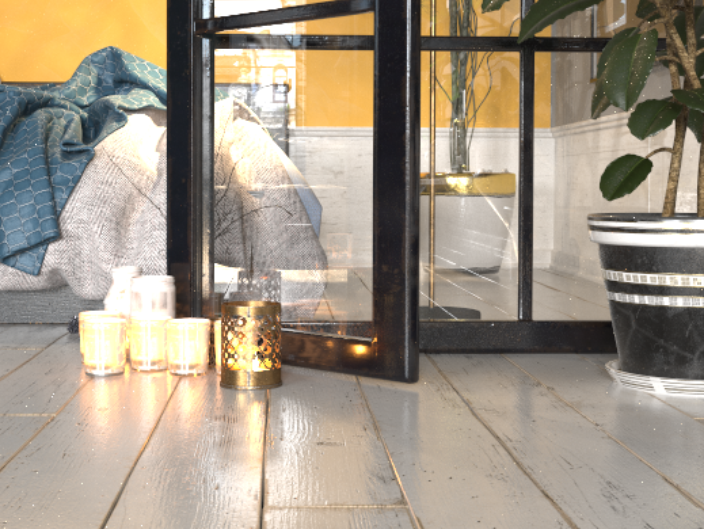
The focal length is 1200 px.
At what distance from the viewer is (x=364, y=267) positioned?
210 centimetres

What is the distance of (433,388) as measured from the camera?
205 cm

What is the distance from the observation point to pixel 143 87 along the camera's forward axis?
324 cm

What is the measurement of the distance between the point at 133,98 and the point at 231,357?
127 cm

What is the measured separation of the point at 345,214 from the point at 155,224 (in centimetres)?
79

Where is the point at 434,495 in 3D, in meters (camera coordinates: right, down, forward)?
(0.09, 0.25, 1.34)

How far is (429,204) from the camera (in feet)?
8.09

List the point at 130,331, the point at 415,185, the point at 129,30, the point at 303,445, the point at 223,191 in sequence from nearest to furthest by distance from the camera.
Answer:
the point at 303,445, the point at 415,185, the point at 130,331, the point at 223,191, the point at 129,30

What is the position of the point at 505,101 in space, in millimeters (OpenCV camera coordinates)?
(315, -336, 2461)

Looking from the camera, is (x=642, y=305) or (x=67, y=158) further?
(x=67, y=158)

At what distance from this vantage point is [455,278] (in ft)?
8.13

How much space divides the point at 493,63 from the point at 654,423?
3.16 ft

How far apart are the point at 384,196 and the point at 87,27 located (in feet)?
10.8

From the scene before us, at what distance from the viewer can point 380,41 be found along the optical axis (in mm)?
2038

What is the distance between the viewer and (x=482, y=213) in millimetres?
2473

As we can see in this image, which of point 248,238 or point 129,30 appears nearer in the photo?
point 248,238

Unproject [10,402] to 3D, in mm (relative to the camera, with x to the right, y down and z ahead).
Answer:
(-540, 217, 1895)

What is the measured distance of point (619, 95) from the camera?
1.89 meters

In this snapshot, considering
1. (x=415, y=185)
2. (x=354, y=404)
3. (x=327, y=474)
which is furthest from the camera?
(x=415, y=185)

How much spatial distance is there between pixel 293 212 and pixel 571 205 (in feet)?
2.04

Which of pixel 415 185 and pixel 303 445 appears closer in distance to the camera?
pixel 303 445

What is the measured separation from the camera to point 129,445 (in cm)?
158

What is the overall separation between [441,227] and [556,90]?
0.37 meters
